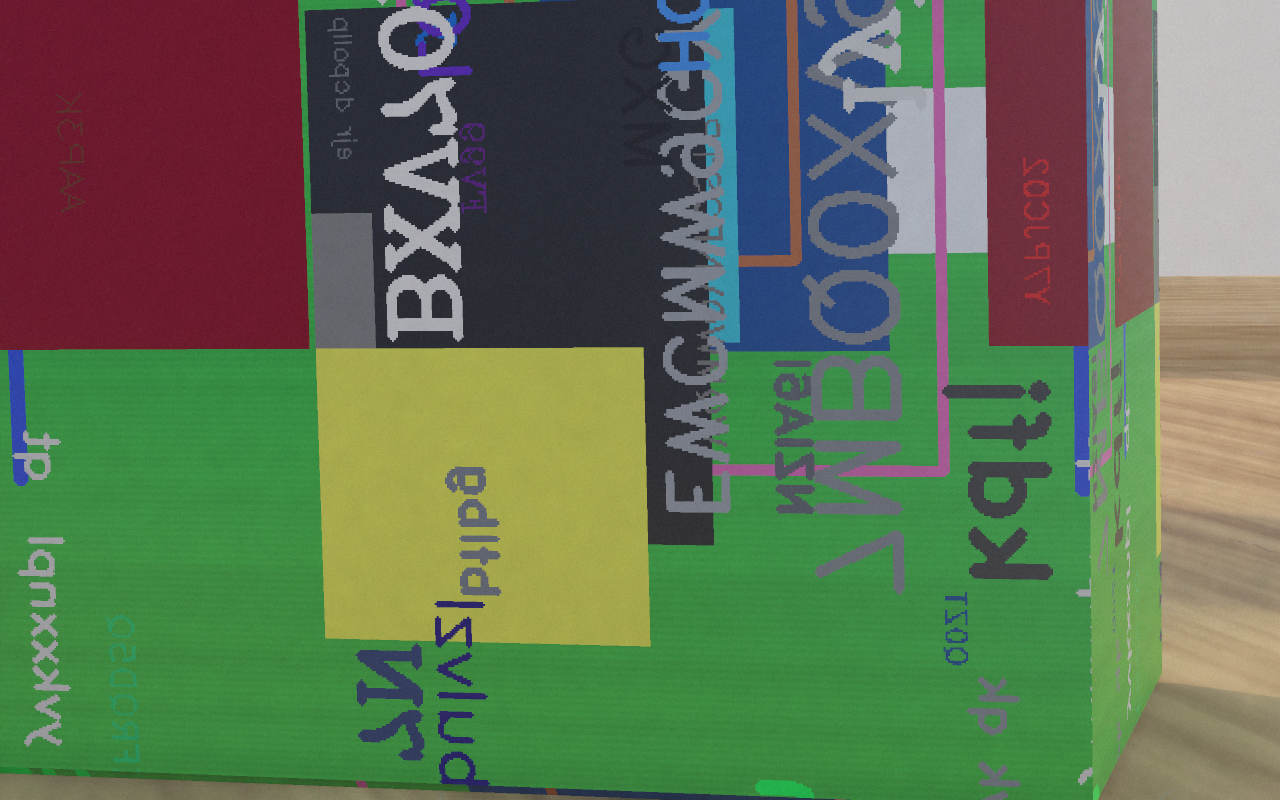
<question>Guess how far pixel <779, 221> is from the lens. Answer in centimetres.</question>
<answer>23.9 cm</answer>
<question>For this image, determine the depth of pixel <946, 181>. Answer in centimetres.</question>
<answer>23.5 cm</answer>
<question>Depth estimate for pixel <244, 123>, please. Answer in centimetres.</question>
<answer>25.1 cm</answer>
<question>Seen from the camera, which is farther off, pixel <1139, 56> or pixel <1272, 261>?</question>
<answer>pixel <1272, 261></answer>
